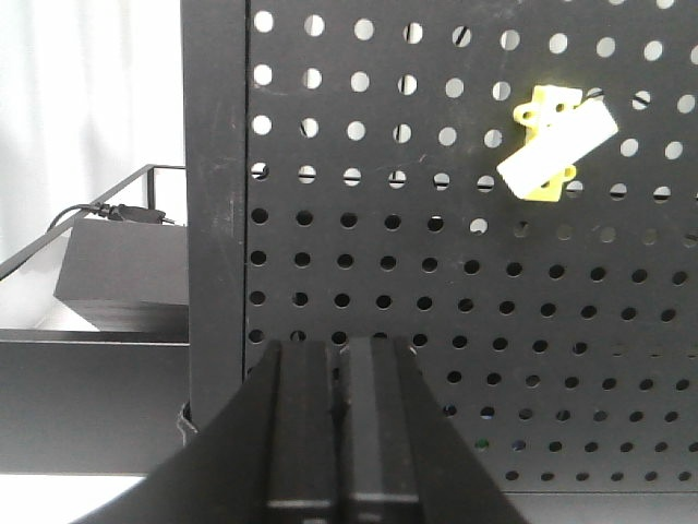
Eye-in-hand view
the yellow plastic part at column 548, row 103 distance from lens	17.4 cm
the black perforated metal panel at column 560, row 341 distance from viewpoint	21.1 cm
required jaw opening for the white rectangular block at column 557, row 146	1.3 cm
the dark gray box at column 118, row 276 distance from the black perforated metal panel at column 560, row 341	19.2 cm
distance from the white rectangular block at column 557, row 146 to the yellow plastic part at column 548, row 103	1.5 cm
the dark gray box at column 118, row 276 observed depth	24.8 cm
